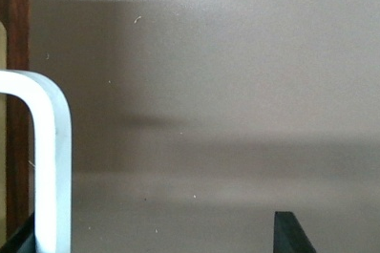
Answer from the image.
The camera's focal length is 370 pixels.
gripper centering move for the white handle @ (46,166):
Left by 0.038 m and up by 0.037 m
